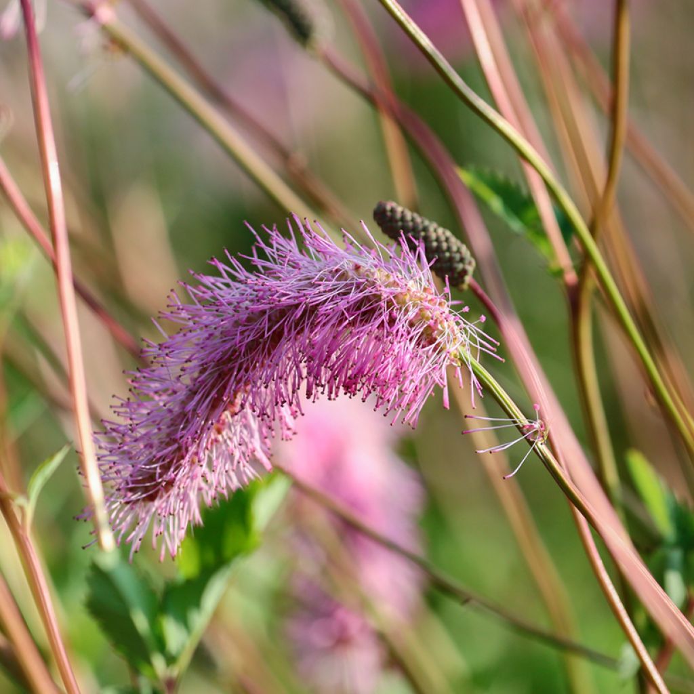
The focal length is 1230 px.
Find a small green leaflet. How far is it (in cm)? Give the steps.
Pixel: (513, 206)
Endpoints: (459, 167), (567, 243)
Apparent size = sqrt((567 - 459)^2 + (243 - 167)^2) = 132 px
Real size ≈ 2.6 cm
Depth = focal length * real size / apparent size = 1230 * 2.6 / 132 = 24.2 cm
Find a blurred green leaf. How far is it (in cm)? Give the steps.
Pixel: (214, 564)
Endpoints: (167, 654), (268, 476)
Apparent size = sqrt((268 - 167)^2 + (654 - 476)^2) = 205 px
Real size ≈ 3.9 cm
Depth = focal length * real size / apparent size = 1230 * 3.9 / 205 = 23.4 cm
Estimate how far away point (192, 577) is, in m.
0.236
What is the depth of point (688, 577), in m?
0.237
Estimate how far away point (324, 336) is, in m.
0.211
